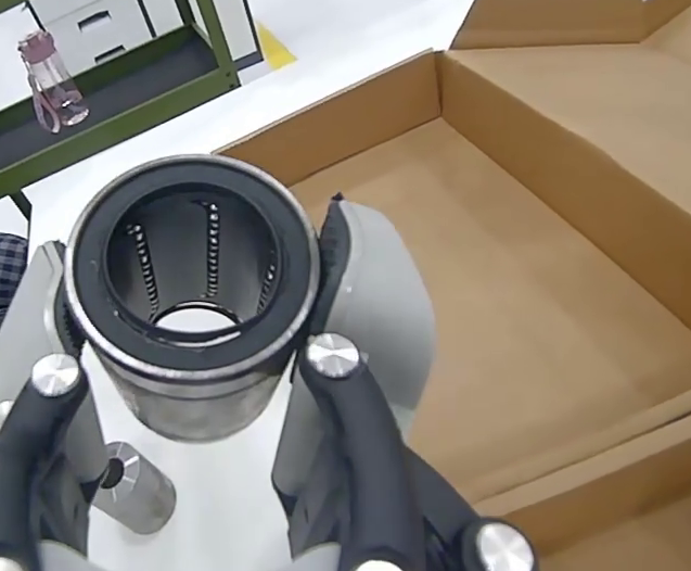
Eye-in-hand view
Tell which is farther away: the linear ball bearing at <187, 383> or pixel <542, 394>.
Pixel <542, 394>

What's the camera's distance to pixel <65, 118>?
103.1 cm

Estimate the distance between the camera and pixel <436, 130>.
47.9 cm

State how much farther from the camera pixel <580, 239> is than pixel <455, 420>.
5.9 cm

Check the photo: how much farther is pixel <165, 92> than pixel <46, 311>?
92.0 cm

